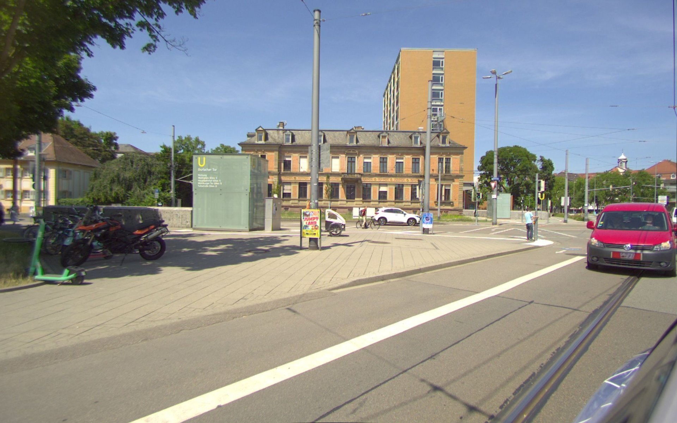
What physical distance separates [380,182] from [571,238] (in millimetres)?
37566

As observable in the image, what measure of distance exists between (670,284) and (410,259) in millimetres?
5338

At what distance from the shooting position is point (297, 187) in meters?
56.6

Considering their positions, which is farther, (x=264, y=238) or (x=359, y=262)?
(x=264, y=238)

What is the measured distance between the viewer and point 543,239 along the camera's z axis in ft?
59.8

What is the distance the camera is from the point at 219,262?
8494 mm

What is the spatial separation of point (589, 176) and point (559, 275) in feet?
220

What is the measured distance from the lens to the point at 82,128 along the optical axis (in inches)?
2899

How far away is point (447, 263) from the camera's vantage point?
9.52 m

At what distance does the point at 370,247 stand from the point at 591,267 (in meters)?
6.17

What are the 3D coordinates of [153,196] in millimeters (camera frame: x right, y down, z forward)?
(-24498, -1411, 47629)

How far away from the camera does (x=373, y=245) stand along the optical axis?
40.2ft

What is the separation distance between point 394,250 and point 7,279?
912 cm

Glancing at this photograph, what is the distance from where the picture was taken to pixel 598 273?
27.5 feet

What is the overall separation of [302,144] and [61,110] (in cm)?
3943

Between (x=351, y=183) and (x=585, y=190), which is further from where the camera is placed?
(x=585, y=190)

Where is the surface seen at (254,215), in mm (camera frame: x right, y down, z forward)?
(-4517, 450, 19746)

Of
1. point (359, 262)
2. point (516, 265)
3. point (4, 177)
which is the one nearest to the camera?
point (359, 262)

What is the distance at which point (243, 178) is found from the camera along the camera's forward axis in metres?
19.0

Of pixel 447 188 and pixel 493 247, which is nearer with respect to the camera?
pixel 493 247

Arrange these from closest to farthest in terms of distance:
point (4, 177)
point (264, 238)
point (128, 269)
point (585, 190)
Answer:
1. point (128, 269)
2. point (264, 238)
3. point (4, 177)
4. point (585, 190)

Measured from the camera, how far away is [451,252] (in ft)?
36.3

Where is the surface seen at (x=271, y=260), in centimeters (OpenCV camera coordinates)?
(-159, 130, 892)
